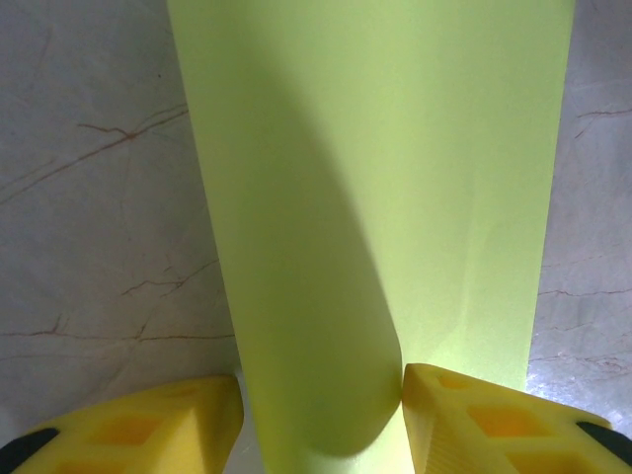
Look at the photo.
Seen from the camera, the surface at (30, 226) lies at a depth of 0.06 metres.
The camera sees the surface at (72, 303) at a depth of 0.07 metres.
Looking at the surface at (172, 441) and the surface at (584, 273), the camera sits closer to the surface at (172, 441).
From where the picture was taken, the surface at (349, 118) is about 0.08 metres away.
